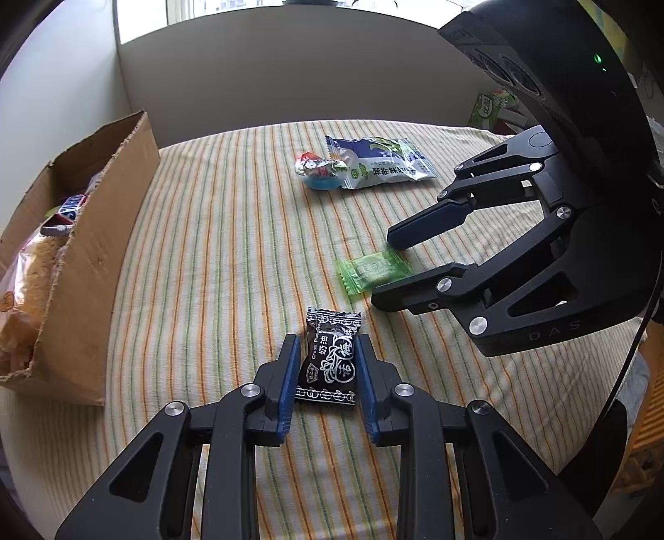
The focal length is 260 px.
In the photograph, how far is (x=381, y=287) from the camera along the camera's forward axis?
0.430 feet

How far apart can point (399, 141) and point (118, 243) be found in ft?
0.889

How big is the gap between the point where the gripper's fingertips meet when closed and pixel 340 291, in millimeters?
31

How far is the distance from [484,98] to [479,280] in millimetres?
952

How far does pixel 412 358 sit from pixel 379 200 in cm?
12.3

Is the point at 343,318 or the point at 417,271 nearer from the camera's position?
the point at 343,318

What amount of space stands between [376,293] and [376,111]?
744 mm

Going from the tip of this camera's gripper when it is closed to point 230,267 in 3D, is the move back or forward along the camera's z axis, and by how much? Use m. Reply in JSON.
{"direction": "forward", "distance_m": 0.019}

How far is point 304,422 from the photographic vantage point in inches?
4.09

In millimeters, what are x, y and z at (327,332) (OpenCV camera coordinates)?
(0, 28, 122)

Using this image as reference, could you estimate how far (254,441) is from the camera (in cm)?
6.5

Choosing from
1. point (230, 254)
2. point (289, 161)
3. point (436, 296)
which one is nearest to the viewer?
point (436, 296)

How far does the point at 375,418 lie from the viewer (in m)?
0.070

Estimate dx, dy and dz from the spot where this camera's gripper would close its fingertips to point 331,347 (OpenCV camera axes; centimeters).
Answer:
(0.2, -0.1, -1.4)

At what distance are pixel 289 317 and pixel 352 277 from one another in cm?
4.5

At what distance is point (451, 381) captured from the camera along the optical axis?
0.385ft

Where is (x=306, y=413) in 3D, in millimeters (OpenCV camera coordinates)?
(-10, 64, 107)

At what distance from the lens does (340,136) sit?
0.246 metres

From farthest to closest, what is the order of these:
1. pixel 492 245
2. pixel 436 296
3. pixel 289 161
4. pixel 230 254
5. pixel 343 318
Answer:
pixel 289 161
pixel 492 245
pixel 230 254
pixel 343 318
pixel 436 296

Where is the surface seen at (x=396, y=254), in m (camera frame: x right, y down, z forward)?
(0.045, -0.014, 0.163)

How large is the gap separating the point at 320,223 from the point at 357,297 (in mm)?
62

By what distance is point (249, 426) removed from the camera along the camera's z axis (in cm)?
6.5

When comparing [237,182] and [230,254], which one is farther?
[237,182]

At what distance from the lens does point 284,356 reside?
10.1 cm

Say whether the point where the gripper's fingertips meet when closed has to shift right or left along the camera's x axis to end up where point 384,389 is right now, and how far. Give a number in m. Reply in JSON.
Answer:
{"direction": "right", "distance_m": 0.020}

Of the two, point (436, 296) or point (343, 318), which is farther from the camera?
point (343, 318)

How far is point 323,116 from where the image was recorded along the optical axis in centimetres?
63.8
